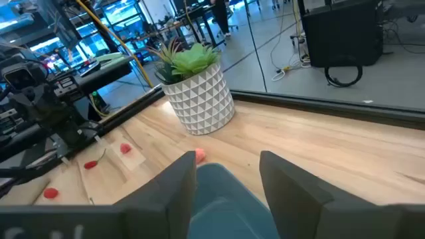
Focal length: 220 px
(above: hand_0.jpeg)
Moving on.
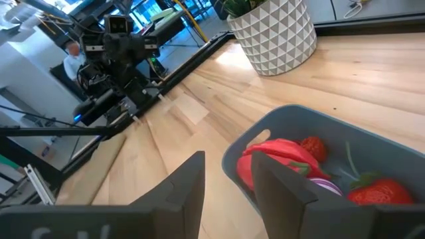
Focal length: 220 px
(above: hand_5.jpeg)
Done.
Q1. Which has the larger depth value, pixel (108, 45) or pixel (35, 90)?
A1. Pixel (35, 90).

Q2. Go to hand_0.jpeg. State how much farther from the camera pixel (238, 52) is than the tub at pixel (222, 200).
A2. 3.35 m.

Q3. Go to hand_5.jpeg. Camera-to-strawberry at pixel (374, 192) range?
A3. 0.15 m.

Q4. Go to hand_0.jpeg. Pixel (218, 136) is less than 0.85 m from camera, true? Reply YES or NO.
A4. YES.

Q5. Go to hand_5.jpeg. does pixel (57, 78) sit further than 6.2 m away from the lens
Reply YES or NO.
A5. NO.

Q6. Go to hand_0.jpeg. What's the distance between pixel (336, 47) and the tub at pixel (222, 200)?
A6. 2.21 m.

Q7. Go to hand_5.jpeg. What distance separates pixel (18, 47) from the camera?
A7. 4.12 m.

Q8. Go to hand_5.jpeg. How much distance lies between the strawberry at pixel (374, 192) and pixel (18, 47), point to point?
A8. 5.70 m.

